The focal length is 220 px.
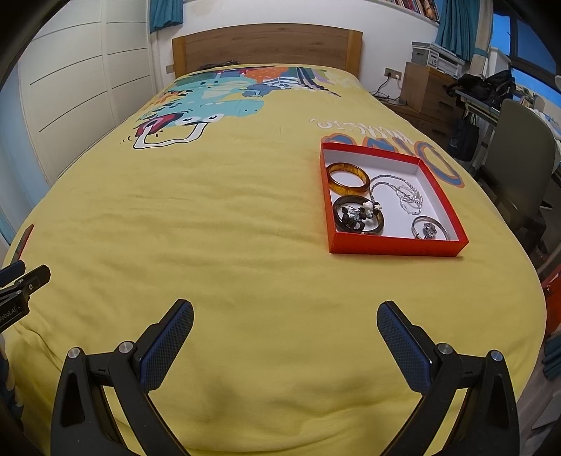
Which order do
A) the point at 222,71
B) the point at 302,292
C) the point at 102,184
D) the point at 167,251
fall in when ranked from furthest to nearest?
the point at 222,71
the point at 102,184
the point at 167,251
the point at 302,292

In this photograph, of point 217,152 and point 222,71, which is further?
point 222,71

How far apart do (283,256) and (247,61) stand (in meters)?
1.804

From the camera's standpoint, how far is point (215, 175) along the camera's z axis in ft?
1.110

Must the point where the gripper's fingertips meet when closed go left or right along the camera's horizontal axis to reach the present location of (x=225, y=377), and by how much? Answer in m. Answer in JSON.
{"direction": "left", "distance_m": 0.051}

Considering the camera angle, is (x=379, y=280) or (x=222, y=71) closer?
(x=379, y=280)

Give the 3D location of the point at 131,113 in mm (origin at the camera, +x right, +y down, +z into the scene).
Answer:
(-1220, -993, 1168)

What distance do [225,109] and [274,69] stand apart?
2.739ft

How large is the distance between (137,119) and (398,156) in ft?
3.377

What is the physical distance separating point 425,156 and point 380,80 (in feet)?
5.300

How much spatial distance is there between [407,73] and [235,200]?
2.036m

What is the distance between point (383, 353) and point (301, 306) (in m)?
0.091

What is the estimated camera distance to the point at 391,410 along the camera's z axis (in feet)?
0.409

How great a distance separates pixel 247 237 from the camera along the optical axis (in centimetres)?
25.5

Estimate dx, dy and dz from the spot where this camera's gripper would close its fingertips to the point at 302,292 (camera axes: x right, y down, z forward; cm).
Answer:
(1.6, 1.5, 7.9)

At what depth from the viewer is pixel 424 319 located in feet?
0.597

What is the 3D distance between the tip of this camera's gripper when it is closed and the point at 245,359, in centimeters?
8.1

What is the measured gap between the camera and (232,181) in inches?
12.82

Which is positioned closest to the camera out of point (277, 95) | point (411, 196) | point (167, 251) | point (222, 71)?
point (167, 251)

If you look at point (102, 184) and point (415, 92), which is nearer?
point (102, 184)

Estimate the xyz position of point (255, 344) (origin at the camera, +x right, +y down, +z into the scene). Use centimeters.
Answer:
(-2.6, 9.1, 17.2)

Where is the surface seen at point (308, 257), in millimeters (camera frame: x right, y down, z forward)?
(25, 20, 238)

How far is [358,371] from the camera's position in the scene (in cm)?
15.2

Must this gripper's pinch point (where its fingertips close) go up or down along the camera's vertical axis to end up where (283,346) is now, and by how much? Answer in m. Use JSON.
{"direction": "down", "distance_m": 0.056}

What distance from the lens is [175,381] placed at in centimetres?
14.2

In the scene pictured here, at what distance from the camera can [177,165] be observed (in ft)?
1.213

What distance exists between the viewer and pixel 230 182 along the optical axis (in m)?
0.324
